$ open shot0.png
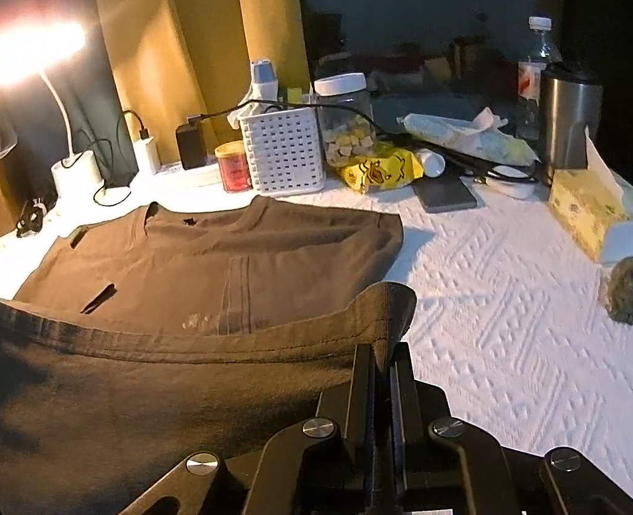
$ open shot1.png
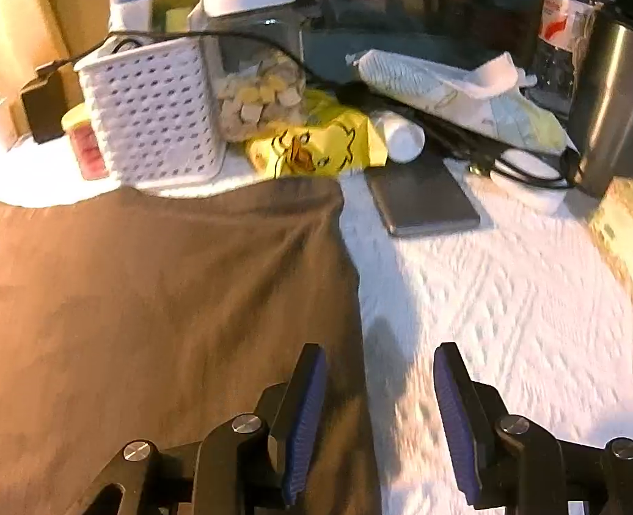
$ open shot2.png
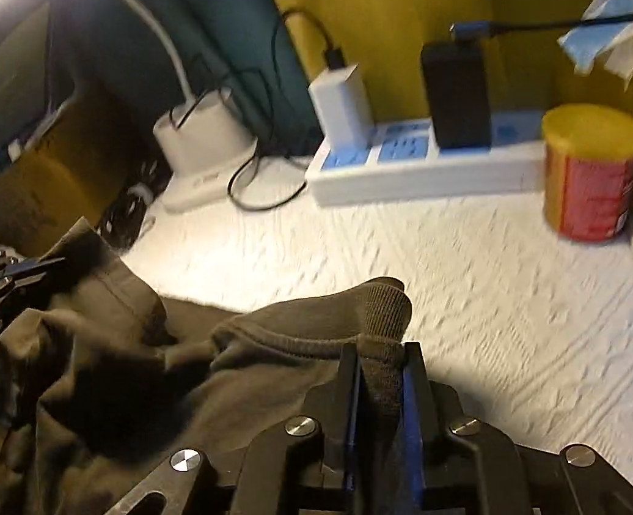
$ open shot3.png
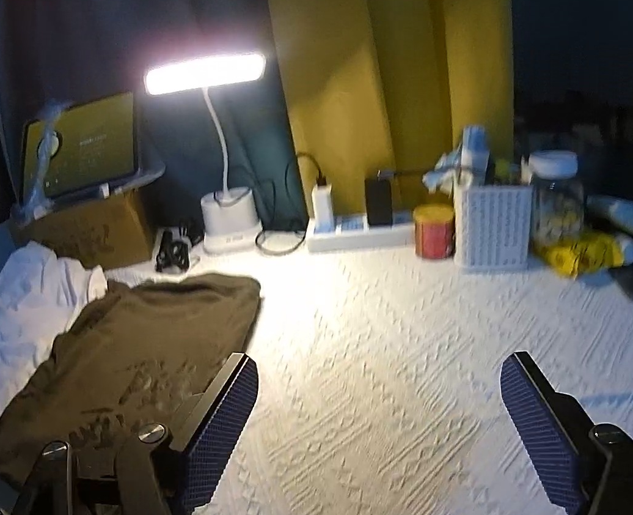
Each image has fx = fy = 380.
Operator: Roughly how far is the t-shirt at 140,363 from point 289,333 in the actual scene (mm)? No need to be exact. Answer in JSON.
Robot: {"result_mm": 171}
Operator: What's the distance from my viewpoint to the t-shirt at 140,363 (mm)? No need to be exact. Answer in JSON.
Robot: {"result_mm": 367}
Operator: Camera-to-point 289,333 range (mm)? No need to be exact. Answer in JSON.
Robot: {"result_mm": 411}
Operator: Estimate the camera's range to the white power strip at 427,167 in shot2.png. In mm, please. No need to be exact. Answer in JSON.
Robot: {"result_mm": 228}
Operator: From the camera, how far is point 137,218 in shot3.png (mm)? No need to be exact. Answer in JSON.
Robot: {"result_mm": 573}
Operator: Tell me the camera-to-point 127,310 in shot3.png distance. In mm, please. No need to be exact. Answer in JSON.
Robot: {"result_mm": 448}
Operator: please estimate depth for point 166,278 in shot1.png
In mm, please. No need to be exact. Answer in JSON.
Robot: {"result_mm": 204}
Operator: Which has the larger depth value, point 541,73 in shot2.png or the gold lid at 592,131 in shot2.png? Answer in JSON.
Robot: {"result": "point 541,73 in shot2.png"}
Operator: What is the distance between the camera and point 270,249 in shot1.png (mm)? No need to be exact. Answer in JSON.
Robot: {"result_mm": 211}
